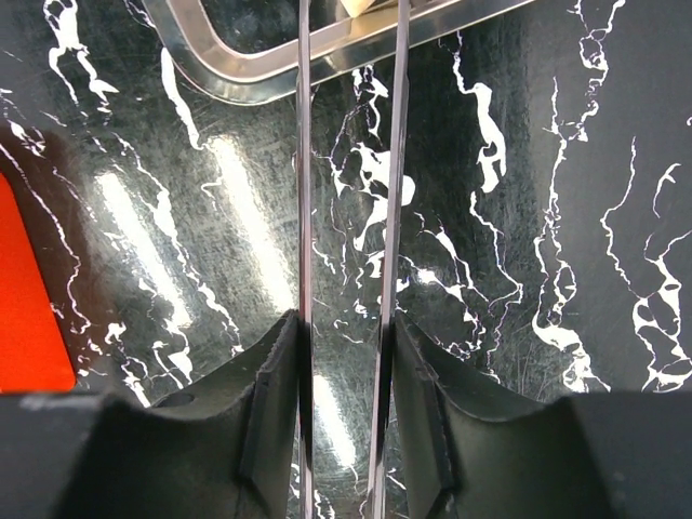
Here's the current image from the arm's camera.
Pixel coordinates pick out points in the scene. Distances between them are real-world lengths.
Please give distance of the spot at (271, 478) from the spot at (580, 140).
20cm
The spot at (458, 137) — depth?
20cm
Tell me if the spot at (350, 298) is nearer to the camera than 40cm.
Yes
Of the spot at (271, 478) and the spot at (31, 117), which has the smaller depth?
The spot at (271, 478)
Determine whether the spot at (238, 248) is located at a distance greater than 46cm from the camera.
No
